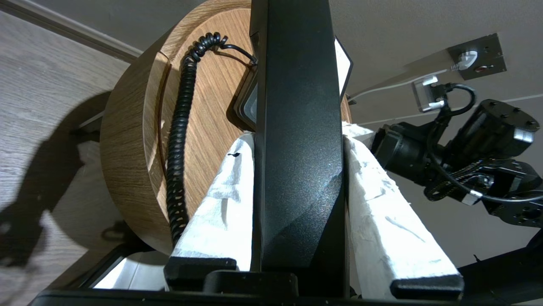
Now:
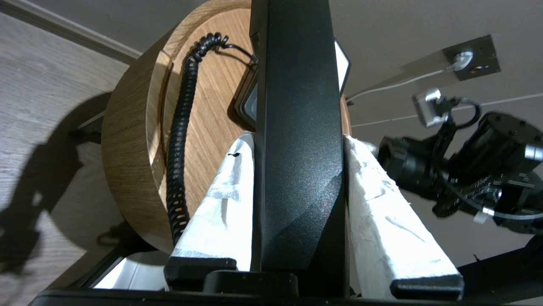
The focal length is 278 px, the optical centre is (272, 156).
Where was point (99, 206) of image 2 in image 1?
[100, 205]
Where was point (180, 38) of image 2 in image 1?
[178, 39]
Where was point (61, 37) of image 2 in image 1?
[62, 36]
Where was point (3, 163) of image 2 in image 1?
[5, 162]
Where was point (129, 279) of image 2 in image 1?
[129, 279]
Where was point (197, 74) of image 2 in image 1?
[195, 75]
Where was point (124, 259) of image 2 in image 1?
[125, 259]
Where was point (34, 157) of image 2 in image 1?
[36, 155]
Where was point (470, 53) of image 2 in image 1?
[475, 52]
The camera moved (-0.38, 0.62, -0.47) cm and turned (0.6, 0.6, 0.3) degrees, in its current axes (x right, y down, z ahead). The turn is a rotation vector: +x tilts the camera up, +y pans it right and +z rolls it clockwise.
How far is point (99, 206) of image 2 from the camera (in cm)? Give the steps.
Match in image 1: (100, 205)
Lens distortion: small
Without the rotation = (100, 205) rotated by (-0.6, -0.6, -0.3) degrees = (96, 209)
Disparity in x = 96 − 99 = -3 px, too small to triangulate
Depth ≈ 74.4 cm
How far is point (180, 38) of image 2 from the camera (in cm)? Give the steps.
Match in image 1: (178, 39)
Lens distortion: small
Without the rotation = (178, 39) rotated by (-0.6, -0.6, -0.3) degrees = (175, 42)
Disparity in x = 175 − 180 = -5 px, too small to triangulate
Depth ≈ 30.9 cm
